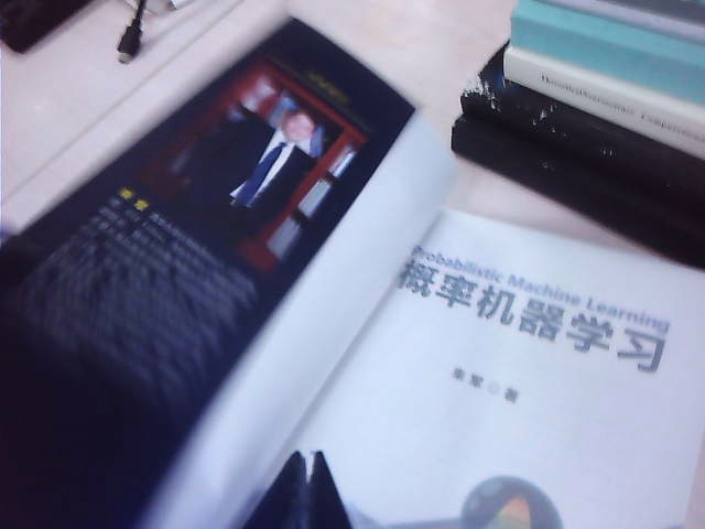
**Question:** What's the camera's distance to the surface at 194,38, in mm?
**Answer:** Approximately 521 millimetres.

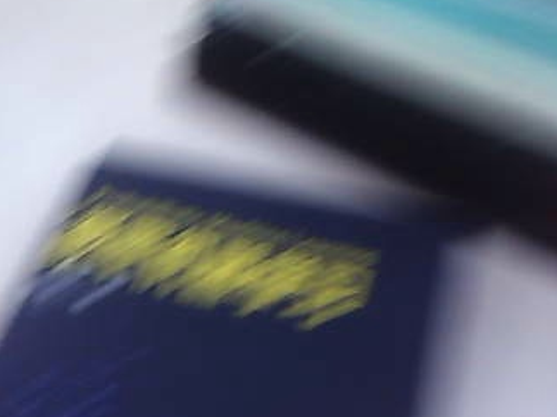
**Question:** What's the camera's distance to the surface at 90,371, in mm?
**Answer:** Approximately 346 millimetres.

